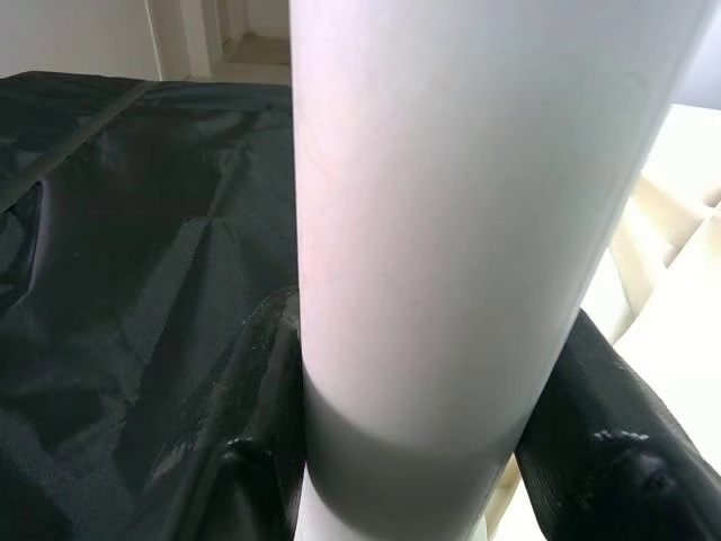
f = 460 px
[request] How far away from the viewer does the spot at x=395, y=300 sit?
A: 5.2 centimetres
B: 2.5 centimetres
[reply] A: 5.2 centimetres
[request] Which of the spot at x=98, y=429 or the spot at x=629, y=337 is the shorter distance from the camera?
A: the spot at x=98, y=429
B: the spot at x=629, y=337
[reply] A: the spot at x=98, y=429
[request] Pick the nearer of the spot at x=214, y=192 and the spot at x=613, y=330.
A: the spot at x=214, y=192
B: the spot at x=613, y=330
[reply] B: the spot at x=613, y=330
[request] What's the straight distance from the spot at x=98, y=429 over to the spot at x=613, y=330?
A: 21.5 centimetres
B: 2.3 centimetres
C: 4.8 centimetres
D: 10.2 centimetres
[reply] A: 21.5 centimetres
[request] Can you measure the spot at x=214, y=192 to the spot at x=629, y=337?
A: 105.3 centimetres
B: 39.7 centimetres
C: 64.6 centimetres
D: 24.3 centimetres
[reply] D: 24.3 centimetres
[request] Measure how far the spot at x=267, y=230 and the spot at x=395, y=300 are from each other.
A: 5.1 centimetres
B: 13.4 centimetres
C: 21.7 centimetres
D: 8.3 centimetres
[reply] C: 21.7 centimetres
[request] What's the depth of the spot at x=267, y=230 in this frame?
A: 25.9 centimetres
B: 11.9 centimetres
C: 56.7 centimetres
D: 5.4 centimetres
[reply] A: 25.9 centimetres
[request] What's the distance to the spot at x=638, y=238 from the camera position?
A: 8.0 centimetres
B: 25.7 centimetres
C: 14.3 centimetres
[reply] B: 25.7 centimetres
